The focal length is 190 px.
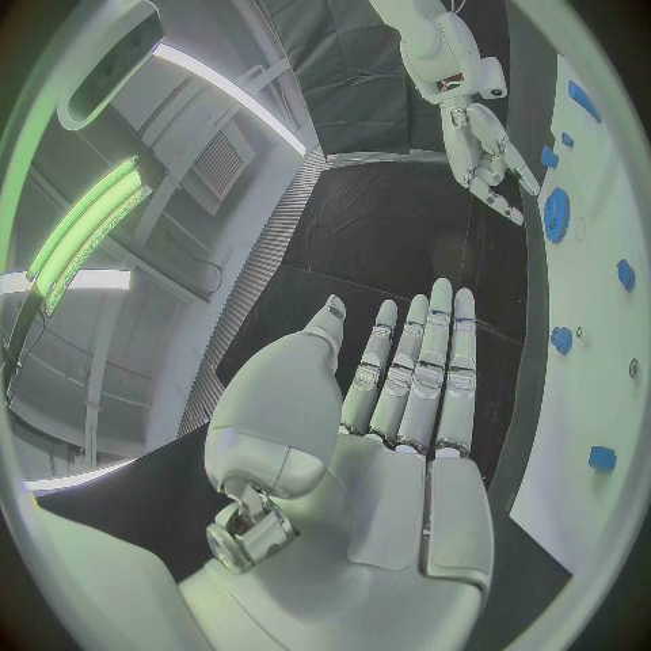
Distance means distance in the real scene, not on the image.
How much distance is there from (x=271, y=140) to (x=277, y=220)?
1194 millimetres

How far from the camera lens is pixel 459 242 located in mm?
664

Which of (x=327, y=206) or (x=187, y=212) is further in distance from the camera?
(x=187, y=212)

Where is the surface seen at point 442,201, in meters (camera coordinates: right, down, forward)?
(0.593, -0.525, 0.758)

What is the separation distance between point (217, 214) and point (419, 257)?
1.972 m

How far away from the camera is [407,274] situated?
741 millimetres

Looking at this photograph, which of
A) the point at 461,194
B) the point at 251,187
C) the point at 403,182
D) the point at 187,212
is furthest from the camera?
the point at 251,187

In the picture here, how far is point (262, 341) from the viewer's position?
98.3cm

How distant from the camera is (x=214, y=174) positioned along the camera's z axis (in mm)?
1453

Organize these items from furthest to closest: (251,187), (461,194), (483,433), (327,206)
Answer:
(251,187) → (327,206) → (461,194) → (483,433)

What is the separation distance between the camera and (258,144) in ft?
5.509

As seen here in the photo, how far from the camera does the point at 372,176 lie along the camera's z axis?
102.9 cm

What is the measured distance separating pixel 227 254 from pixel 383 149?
5.154ft

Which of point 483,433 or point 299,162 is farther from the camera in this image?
point 299,162

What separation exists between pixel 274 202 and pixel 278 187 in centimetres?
16.9

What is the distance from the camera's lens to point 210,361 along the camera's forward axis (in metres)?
1.223

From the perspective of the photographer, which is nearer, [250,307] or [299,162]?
[250,307]

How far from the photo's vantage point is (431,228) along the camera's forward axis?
2.444 ft

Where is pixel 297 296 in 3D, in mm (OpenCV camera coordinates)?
(-164, -139, 984)

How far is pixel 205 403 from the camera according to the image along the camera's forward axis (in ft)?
3.631

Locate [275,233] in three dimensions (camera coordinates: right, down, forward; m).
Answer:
(-0.403, -0.587, 1.327)

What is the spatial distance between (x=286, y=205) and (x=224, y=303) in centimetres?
83.6

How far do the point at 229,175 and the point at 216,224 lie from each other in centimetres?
46.0
